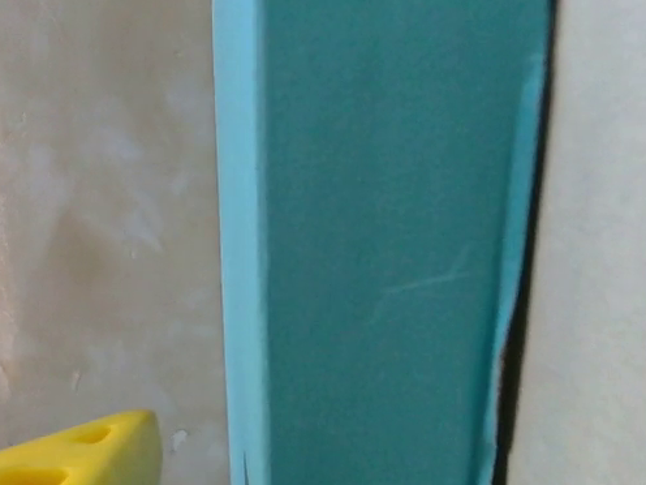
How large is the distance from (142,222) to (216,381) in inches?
2.52

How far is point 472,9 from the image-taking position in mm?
55

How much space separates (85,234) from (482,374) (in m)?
0.145

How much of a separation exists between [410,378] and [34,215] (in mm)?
148

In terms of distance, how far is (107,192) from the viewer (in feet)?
0.547

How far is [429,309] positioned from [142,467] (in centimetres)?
5.5

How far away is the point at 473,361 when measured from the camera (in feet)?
0.218

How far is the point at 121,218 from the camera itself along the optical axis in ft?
0.555

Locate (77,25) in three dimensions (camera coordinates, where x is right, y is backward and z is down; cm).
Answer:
(-7.6, -15.5, -6.7)

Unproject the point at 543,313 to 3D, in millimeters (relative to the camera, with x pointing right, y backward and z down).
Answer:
(27, -63, 9)

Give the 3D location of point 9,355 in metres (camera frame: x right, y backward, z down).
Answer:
(-0.110, -0.173, 0.040)

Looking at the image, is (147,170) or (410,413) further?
(147,170)

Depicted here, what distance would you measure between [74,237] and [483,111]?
0.493 ft

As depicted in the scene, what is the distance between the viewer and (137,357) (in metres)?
0.180

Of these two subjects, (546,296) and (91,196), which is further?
(91,196)

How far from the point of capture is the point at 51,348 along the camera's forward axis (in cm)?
17.5

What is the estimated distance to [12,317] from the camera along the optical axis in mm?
171

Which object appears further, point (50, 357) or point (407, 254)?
point (50, 357)

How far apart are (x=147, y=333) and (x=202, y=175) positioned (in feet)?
0.195

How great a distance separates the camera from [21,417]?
179 millimetres

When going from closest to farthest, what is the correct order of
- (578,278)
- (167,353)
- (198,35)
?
(578,278)
(198,35)
(167,353)

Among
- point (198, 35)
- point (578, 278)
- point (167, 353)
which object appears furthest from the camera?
point (167, 353)

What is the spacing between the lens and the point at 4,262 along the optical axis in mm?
167
